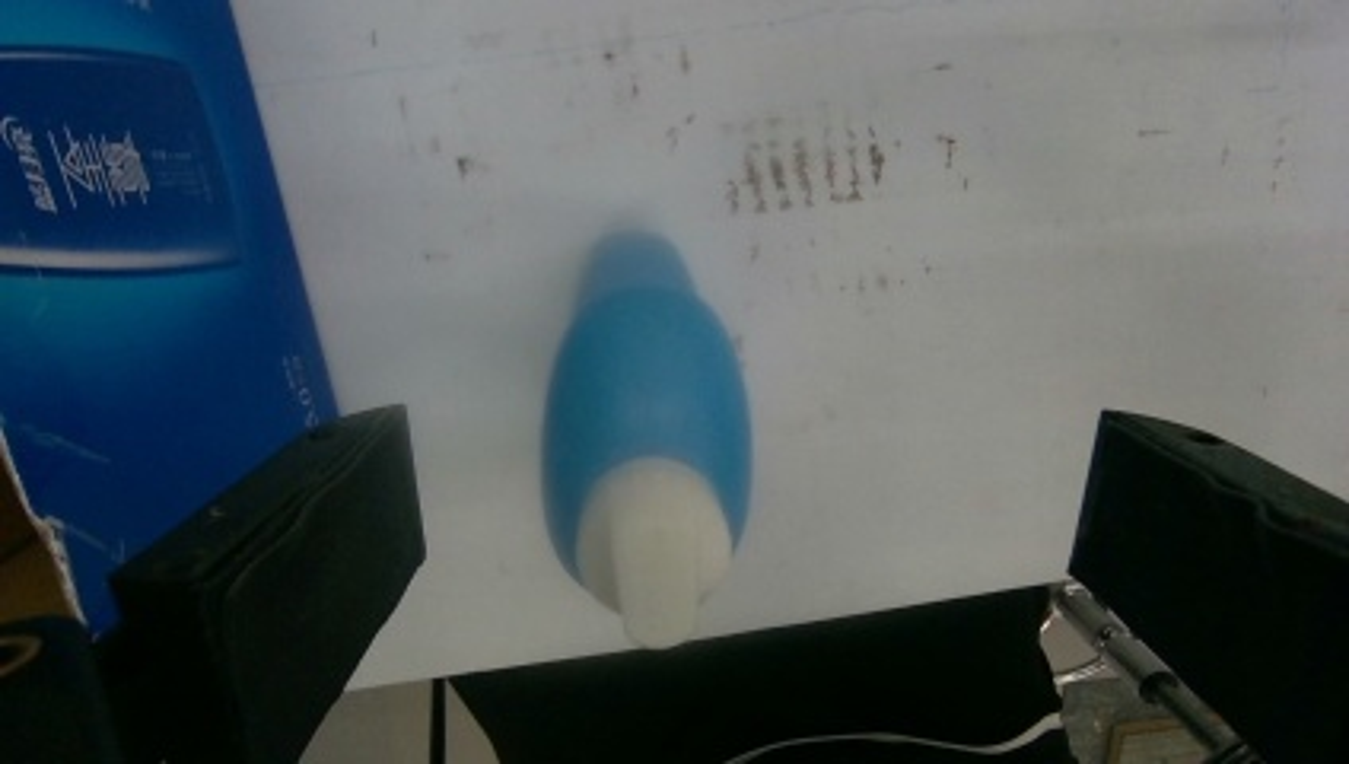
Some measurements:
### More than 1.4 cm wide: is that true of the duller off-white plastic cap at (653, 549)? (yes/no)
Yes

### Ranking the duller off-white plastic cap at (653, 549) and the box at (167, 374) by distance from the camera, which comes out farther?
The box is deeper.

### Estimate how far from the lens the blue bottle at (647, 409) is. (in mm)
160 mm or so.

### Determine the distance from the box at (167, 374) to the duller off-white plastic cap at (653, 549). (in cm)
Roughly 16.7 cm.

